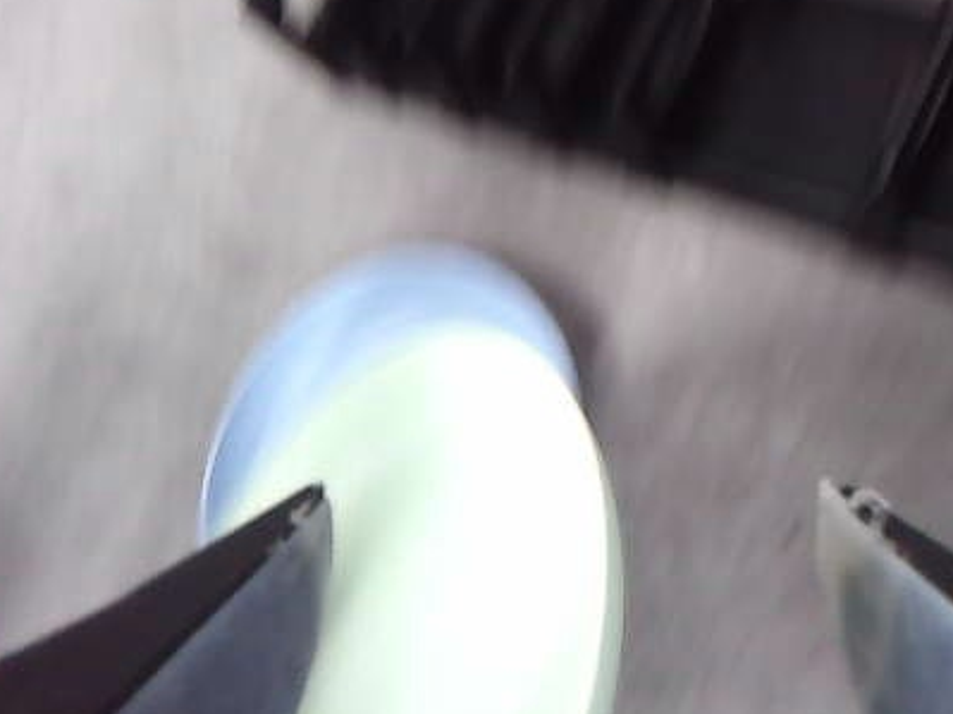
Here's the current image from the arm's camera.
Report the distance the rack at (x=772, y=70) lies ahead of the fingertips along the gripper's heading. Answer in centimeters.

36.8

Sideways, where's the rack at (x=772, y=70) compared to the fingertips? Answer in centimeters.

7.9 to the right

